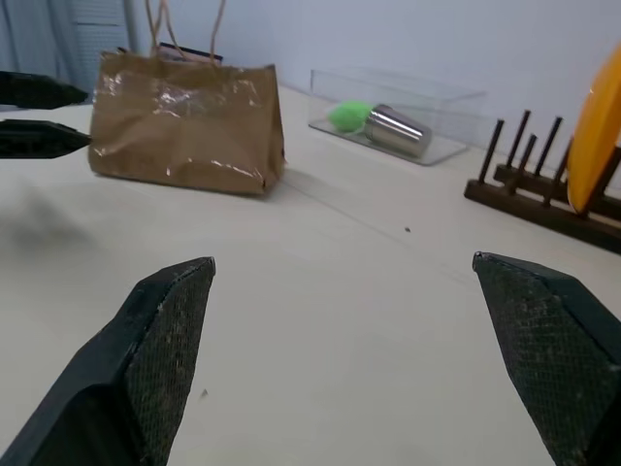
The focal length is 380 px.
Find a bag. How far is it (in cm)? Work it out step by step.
Position in the image: (176, 123)
Edge pixels: (98, 82), (278, 108)
Size in pixels = √((278 − 98)² + (108 − 82)²) = 182 px
Real size ≈ 19.6 cm
Depth = focal length × real size ÷ size in pixels = 380 × 19.6 ÷ 182 = 40.9 cm
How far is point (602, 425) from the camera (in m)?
0.060
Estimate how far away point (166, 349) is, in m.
0.071
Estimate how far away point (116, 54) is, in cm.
39.9
